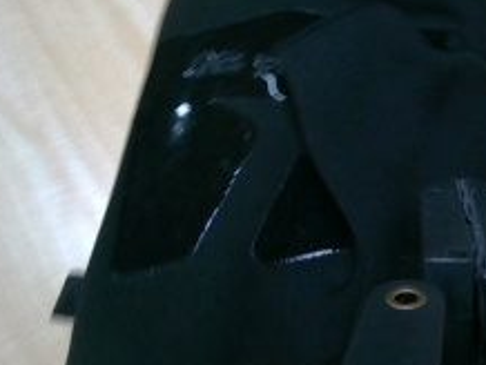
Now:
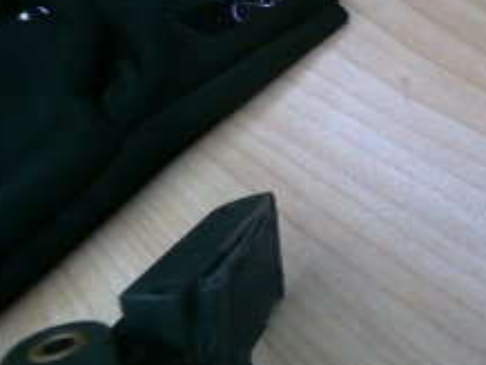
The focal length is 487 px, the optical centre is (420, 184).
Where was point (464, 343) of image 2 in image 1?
out of view
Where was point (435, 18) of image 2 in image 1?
out of view
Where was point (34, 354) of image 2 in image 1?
on the gripper
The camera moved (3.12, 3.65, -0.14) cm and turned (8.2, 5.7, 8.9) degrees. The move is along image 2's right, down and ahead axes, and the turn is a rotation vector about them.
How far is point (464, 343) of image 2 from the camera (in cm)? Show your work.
In image 1: out of view, so can't triangulate
Depth ≈ 9.8 cm
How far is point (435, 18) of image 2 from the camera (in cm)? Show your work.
In image 1: out of view, so can't triangulate
Depth ≈ 14.3 cm
